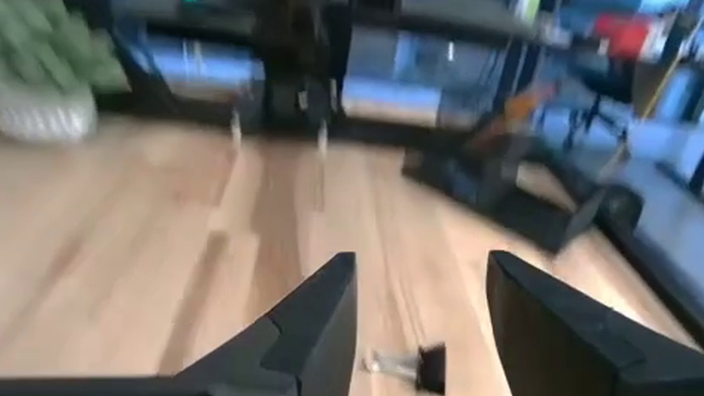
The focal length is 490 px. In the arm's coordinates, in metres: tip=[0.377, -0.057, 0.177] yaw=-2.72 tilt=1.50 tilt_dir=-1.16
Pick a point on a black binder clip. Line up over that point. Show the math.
Black binder clip: at (414, 366)
Spot straight below the gripper: below the image
Offset right in the image: about 0.042 m
Offset up in the image: about 0.152 m
Image right, in the arm's axes = (cos(yaw), sin(yaw)) = (cos(-2.72), sin(-2.72)) = (-0.912, -0.409)
Image up, in the arm's axes = (-sin(yaw), cos(yaw)) = (0.409, -0.912)
Move = offset right * image right + offset up * image up = 0.042 * (-0.912, -0.409) + 0.152 * (0.409, -0.912) = (0.024, -0.156) m
Target = tip + move = (0.377, -0.057) + (0.024, -0.156) = (0.401, -0.213) m
Length of the move = sqrt(0.024^2 + (-0.156)^2) = 0.158 m
Lined up to begin with (within 0.02 m)? 0.158 >= 0.02, so no
